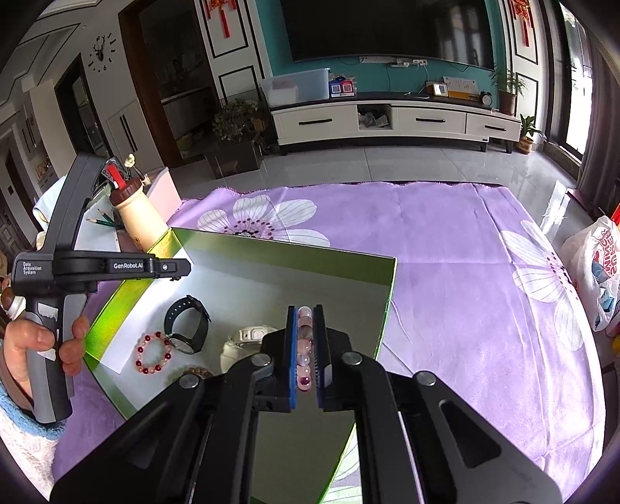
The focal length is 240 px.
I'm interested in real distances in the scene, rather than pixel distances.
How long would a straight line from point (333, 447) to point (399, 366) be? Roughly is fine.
~9 cm

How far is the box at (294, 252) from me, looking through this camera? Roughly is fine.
~22 cm

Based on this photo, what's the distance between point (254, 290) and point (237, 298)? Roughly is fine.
~2 cm

